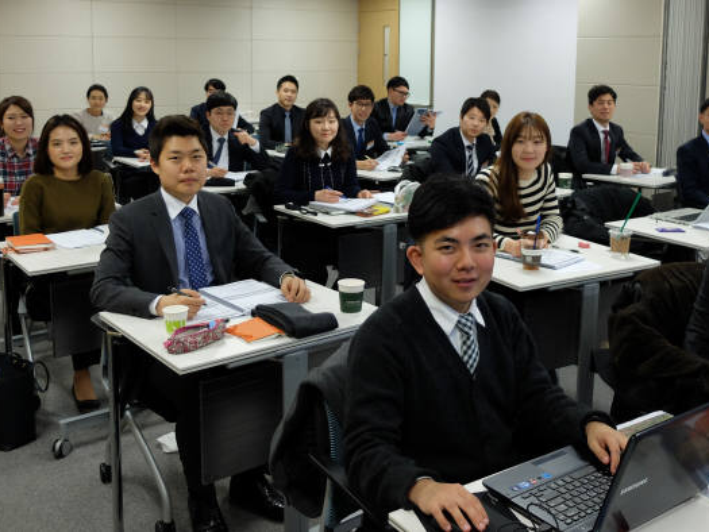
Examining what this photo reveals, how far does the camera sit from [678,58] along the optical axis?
24.7 feet

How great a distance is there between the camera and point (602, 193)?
16.0 ft

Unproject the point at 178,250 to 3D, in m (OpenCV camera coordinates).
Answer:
(-0.67, -0.06, 3.19)

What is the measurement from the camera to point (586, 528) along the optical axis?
4.83ft

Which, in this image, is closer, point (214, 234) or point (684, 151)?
point (214, 234)

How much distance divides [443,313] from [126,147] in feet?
21.2

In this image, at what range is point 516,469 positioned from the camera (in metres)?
1.63

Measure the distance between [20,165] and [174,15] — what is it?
5892mm

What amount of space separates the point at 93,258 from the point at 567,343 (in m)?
2.16

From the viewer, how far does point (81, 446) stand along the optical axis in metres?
3.63

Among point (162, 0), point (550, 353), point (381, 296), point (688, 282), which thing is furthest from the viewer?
point (162, 0)

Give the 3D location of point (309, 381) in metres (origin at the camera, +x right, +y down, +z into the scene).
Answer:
(-0.10, 0.25, 1.83)

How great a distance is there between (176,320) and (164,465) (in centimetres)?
104

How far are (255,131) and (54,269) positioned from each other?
21.3 ft

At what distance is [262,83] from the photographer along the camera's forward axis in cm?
1111

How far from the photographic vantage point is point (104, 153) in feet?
27.5

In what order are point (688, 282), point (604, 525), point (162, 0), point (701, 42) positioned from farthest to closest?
point (162, 0), point (701, 42), point (688, 282), point (604, 525)

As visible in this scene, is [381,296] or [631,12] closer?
[381,296]

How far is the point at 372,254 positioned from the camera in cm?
498

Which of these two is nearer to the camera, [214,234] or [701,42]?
[214,234]

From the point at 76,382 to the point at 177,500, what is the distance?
1.12m

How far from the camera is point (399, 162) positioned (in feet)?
22.4

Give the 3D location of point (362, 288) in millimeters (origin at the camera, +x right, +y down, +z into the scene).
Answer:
(29, 78, 2898)
